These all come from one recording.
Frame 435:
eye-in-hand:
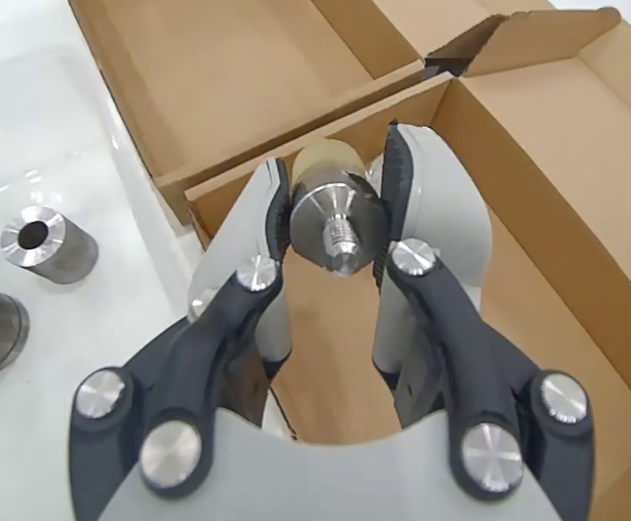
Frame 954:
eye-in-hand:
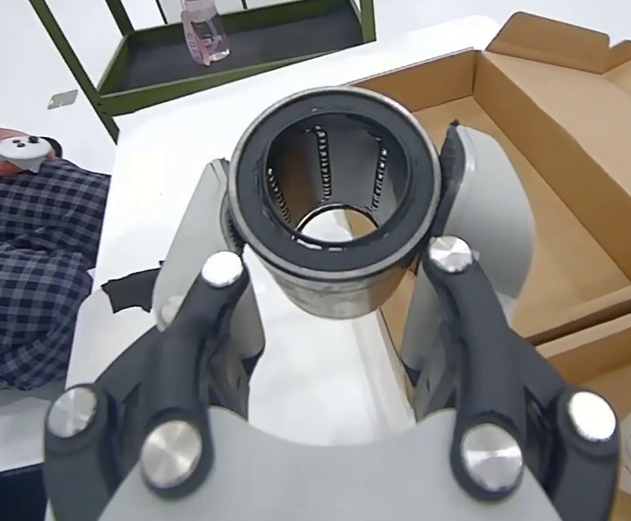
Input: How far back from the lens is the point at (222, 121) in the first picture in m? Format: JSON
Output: {"answer_m": 0.347}
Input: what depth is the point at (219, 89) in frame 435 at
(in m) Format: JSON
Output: {"answer_m": 0.355}
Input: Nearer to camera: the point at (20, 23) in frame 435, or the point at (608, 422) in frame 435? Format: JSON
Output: {"answer": "point at (608, 422) in frame 435"}
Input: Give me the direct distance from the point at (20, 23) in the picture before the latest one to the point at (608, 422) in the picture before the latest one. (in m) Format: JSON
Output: {"answer_m": 0.582}
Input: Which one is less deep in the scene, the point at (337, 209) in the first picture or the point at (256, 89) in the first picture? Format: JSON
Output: {"answer": "point at (337, 209) in the first picture"}
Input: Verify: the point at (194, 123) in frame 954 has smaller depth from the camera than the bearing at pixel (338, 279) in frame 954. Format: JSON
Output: {"answer": false}
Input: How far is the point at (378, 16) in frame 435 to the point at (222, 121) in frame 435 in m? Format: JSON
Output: {"answer_m": 0.155}
